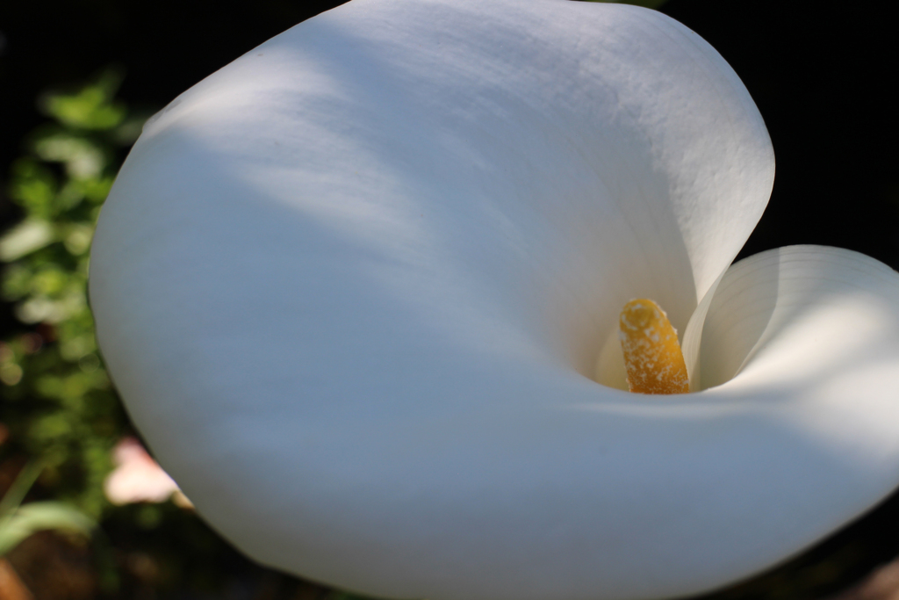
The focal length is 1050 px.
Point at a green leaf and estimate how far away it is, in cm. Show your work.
Location: (89, 104)
Edges: (47, 113), (121, 103)
Apparent span = sqrt((121 - 47)^2 + (113 - 103)^2) = 75 px
Physical span ≈ 3.0 cm
Distance from the camera = focal length * physical span / apparent span = 1050 * 3.0 / 75 = 42.0 cm
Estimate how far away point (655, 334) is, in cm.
23.5
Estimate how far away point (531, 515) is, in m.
0.184
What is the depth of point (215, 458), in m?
0.189
